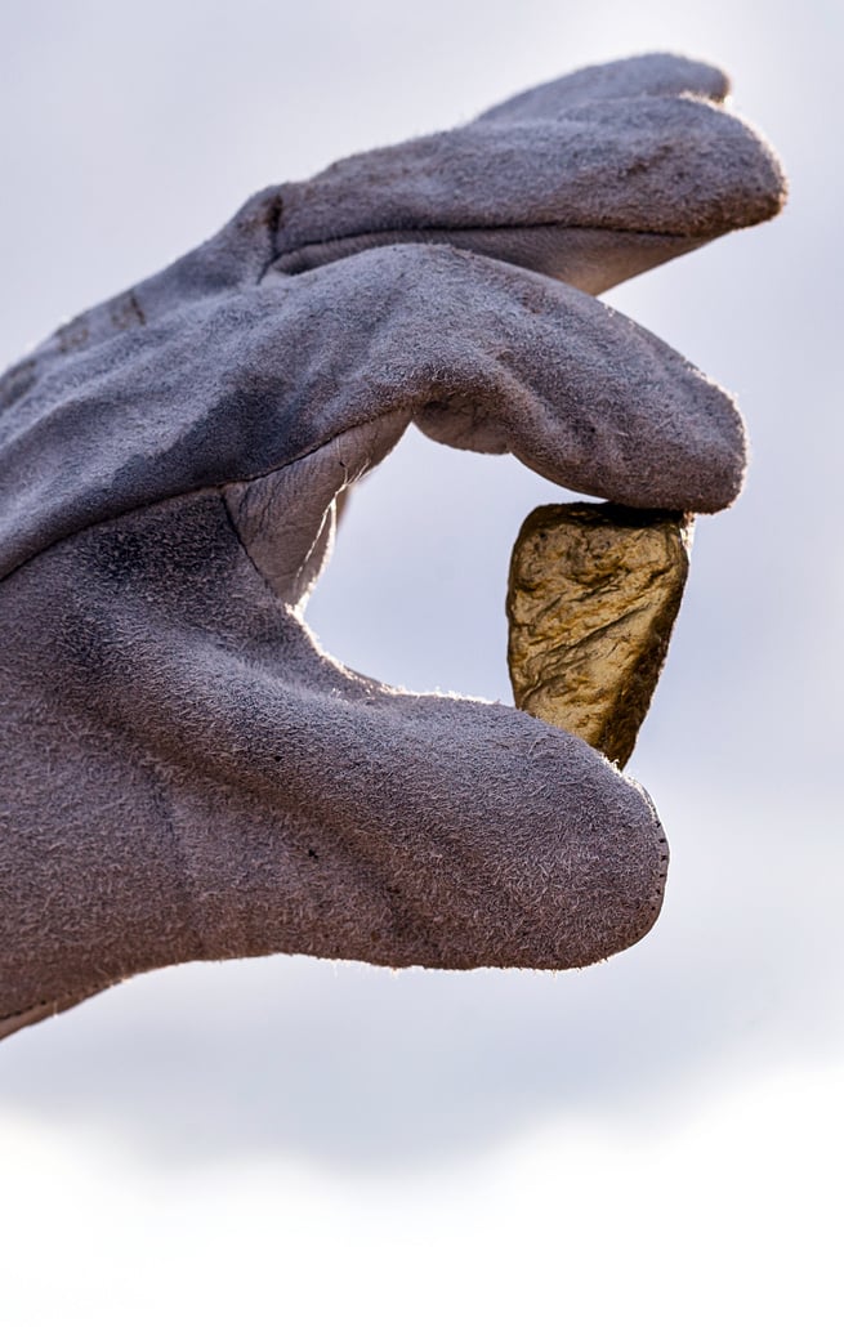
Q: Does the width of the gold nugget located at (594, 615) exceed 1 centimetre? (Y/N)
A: Y
